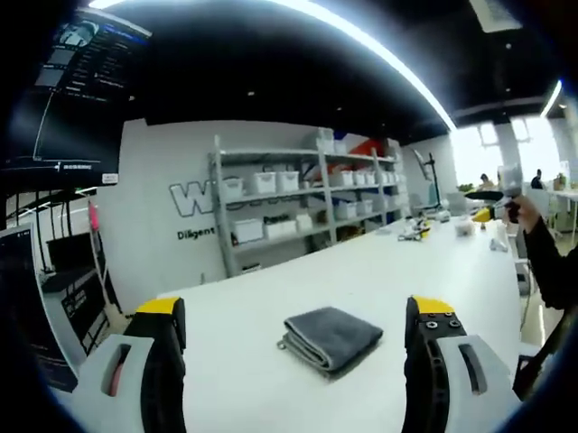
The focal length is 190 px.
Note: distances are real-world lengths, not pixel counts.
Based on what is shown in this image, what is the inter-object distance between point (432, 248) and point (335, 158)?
2.573 m

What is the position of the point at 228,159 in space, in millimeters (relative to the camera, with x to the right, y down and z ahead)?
(-819, -722, 2275)

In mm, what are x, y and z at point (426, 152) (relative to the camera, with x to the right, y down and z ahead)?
(4273, -2030, 4746)

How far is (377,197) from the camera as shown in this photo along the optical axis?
3.759 metres

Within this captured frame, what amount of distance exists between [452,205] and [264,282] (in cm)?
302.3

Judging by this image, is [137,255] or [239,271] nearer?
[137,255]

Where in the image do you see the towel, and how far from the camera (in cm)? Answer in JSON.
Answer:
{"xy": [331, 336], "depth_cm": 34.4}

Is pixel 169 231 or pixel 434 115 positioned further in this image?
pixel 434 115

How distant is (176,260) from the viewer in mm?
2175

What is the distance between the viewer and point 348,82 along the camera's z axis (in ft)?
7.349

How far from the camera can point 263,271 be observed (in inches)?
41.05

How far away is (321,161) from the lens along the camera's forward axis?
2.708m

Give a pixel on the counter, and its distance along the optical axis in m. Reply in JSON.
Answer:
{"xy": [424, 270], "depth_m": 0.639}

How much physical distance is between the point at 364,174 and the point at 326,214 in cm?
106.0

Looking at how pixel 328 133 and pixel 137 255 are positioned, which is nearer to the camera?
pixel 137 255

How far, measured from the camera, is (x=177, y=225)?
2.225 meters

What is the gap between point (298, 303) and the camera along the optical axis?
0.623m

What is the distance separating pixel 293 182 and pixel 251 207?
2.566 ft

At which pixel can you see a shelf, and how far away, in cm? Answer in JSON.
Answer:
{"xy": [298, 203], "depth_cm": 325.0}

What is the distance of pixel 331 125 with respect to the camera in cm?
363.3
